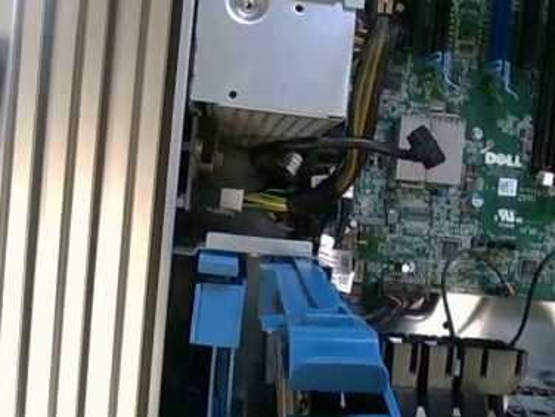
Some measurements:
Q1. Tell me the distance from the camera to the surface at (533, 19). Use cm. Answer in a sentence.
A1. Looking through the camera, the surface at (533, 19) is about 39.7 cm away.

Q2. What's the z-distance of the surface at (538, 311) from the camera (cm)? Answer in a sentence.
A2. The surface at (538, 311) sits 41.3 cm from the camera.

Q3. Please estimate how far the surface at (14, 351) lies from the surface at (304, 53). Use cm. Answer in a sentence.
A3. Measured point to point, the surface at (14, 351) and the surface at (304, 53) are 29.0 cm apart.

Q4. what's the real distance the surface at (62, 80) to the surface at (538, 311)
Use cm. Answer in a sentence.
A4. In the real scene, the surface at (62, 80) and the surface at (538, 311) are separated by 36.6 cm, point to point.

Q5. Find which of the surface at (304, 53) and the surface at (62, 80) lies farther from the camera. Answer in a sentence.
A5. Of the surface at (304, 53) and the surface at (62, 80), the more remote from the camera is the surface at (62, 80).

